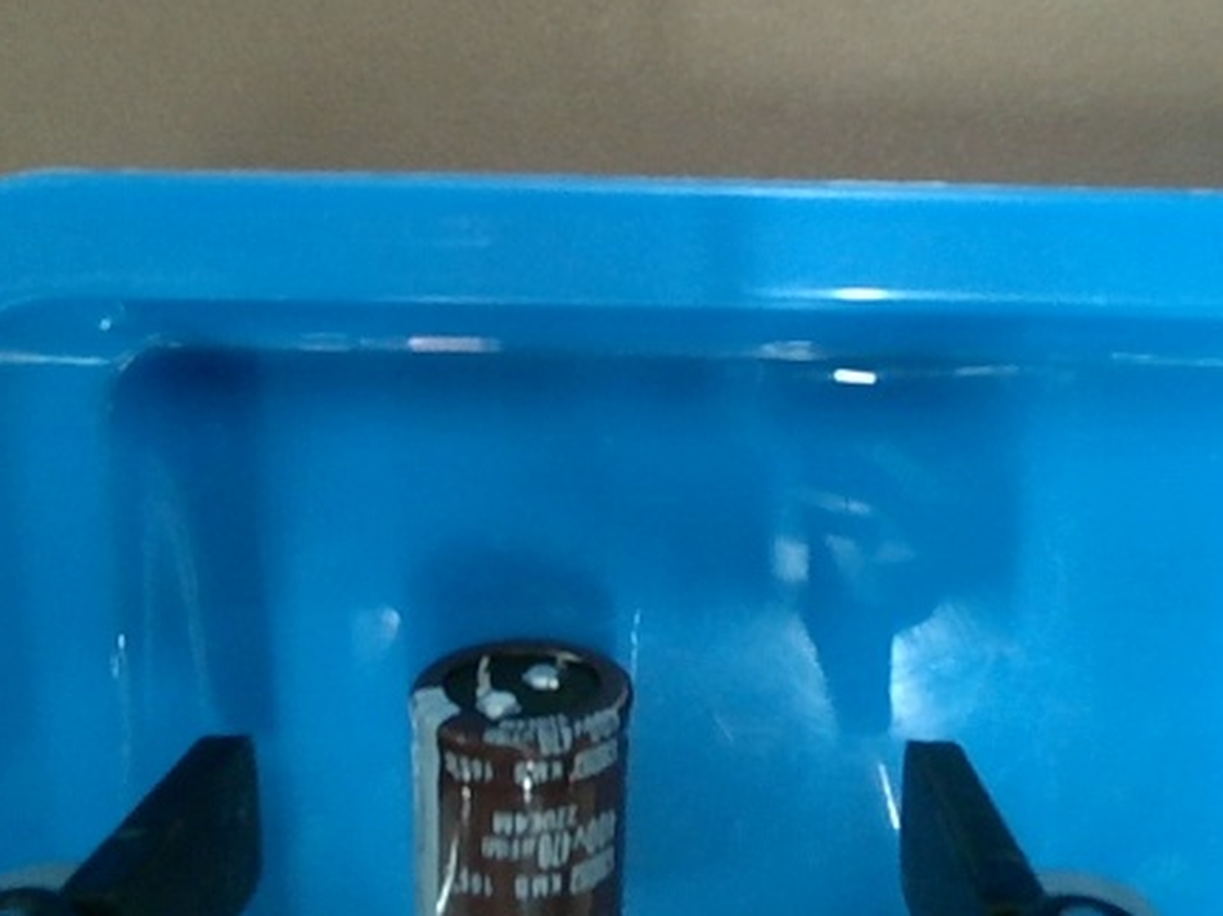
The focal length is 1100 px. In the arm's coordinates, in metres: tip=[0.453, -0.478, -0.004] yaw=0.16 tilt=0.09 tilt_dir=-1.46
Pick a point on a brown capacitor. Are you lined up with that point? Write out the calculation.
Brown capacitor: at (531, 889)
Spot straight below the gripper: (580, 802)
Error right in the image ≈ -0.005 m
Error up in the image ≈ 0.003 m
Image right, in the arm's axes = (cos(yaw), sin(yaw)) = (cos(0.16), sin(0.16)) = (0.987, 0.159)
Image up, in the arm's axes = (-sin(yaw), cos(yaw)) = (-0.159, 0.987)
Move = error right * image right + error up * image up = -0.005 * (0.987, 0.159) + 0.003 * (-0.159, 0.987) = (-0.005, 0.002) m
Target = tip + move = (0.453, -0.478) + (-0.005, 0.002) = (0.448, -0.476) m
Distance to move = sqrt((-0.005)^2 + 0.002^2) = 0.005 m
Lined up (within 0.02 m)? 0.005 < 0.02, so yes
